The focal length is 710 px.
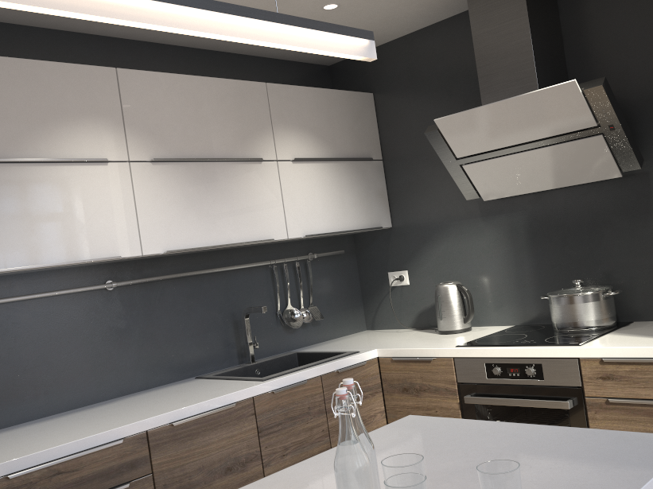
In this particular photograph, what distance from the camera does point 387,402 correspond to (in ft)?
11.4

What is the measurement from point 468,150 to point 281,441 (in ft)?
5.30

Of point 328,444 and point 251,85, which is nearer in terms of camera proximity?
point 328,444

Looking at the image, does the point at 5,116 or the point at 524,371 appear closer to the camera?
the point at 5,116

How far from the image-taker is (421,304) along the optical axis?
4027mm

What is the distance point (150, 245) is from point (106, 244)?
197mm

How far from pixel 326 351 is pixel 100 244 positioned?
51.4 inches

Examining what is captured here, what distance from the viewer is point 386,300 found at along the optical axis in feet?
13.8

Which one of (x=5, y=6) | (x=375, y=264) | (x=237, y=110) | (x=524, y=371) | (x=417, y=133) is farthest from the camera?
(x=375, y=264)

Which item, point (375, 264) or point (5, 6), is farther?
point (375, 264)

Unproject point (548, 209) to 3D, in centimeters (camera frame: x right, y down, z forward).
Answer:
(108, -17, 343)

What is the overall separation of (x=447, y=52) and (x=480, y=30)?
20.0 inches

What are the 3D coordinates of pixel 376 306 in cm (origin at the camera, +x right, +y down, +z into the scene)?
(30, 38, 427)

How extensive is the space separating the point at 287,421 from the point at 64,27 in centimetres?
198

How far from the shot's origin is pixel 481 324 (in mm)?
3757

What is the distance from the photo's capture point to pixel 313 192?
146 inches

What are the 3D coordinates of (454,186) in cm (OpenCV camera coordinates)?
(69, -31, 380)

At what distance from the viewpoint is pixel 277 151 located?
355cm

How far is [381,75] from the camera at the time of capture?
13.4ft

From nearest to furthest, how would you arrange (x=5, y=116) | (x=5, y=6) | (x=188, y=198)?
(x=5, y=6), (x=5, y=116), (x=188, y=198)

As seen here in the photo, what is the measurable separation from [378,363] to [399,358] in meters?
0.18

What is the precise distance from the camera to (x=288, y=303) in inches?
153

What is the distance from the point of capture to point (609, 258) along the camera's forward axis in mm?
3239
